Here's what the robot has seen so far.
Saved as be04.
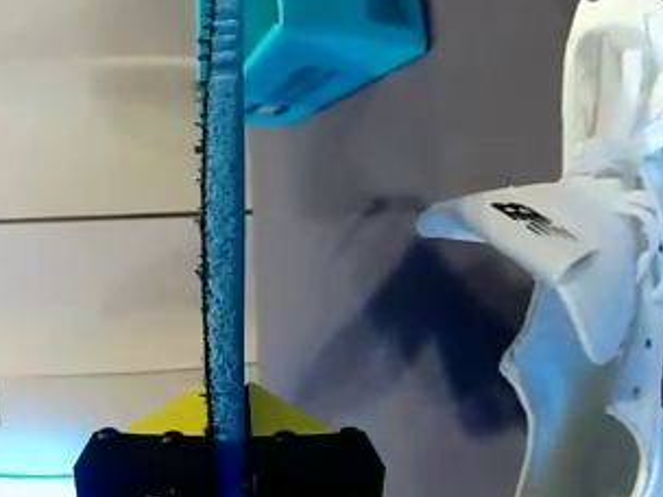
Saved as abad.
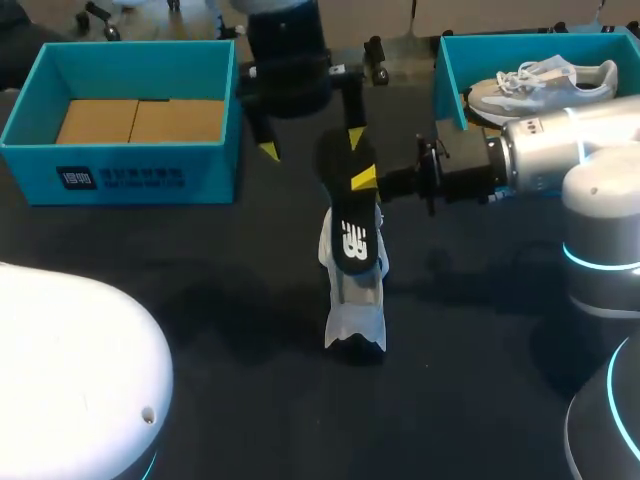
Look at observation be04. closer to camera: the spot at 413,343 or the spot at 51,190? spot at 413,343
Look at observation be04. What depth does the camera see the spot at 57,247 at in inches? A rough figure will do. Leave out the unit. 56
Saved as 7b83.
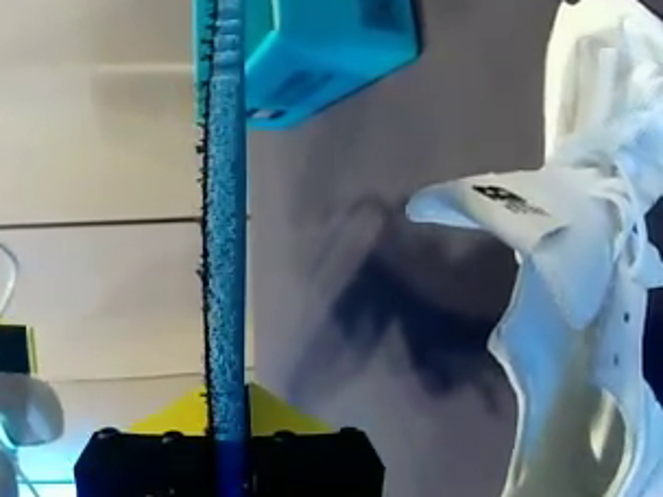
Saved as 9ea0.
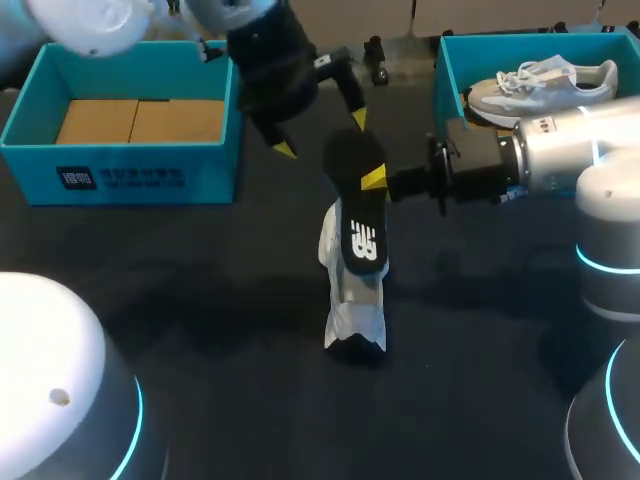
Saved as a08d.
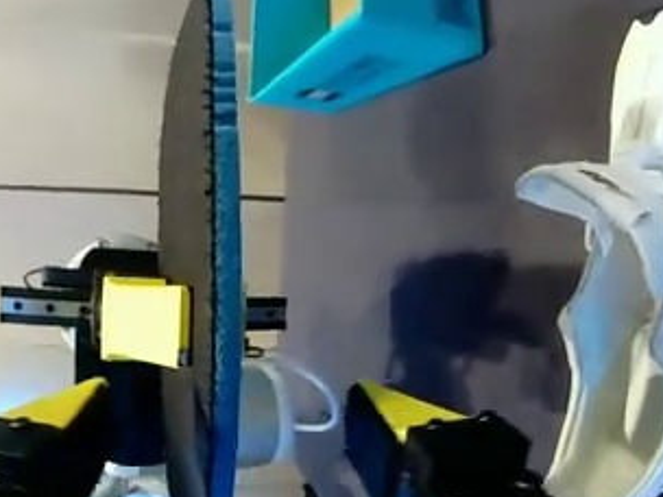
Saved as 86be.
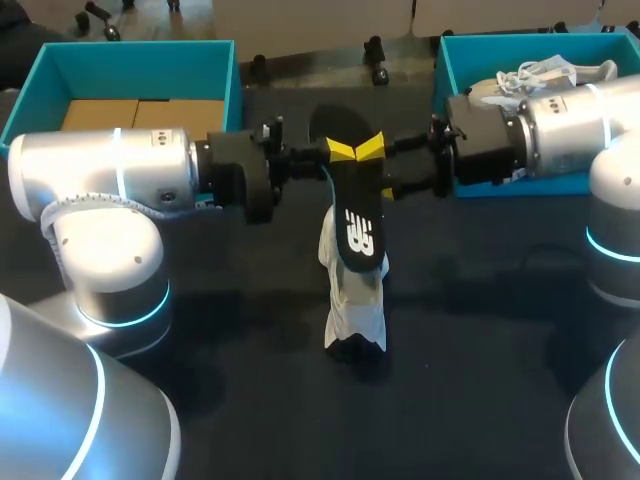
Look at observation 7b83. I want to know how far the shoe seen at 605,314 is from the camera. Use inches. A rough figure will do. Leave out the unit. 6
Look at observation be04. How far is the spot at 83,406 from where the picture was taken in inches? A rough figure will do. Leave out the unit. 69
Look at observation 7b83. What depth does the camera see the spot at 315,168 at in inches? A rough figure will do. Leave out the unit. 25
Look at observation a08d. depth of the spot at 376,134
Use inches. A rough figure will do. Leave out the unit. 24
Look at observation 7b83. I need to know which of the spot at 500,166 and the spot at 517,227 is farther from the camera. spot at 500,166
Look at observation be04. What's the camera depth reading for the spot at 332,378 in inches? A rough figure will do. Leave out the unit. 24
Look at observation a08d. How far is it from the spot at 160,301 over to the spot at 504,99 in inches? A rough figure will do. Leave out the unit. 15
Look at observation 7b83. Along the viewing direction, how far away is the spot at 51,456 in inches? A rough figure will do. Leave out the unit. 65
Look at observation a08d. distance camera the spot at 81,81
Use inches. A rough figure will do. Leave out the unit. 56
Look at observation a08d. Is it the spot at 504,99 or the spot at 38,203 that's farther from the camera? spot at 38,203
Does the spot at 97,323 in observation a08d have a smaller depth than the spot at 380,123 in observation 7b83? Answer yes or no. yes
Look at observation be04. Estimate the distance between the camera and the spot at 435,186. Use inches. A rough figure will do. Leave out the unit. 16
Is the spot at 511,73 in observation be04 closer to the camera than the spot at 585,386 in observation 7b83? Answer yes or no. no
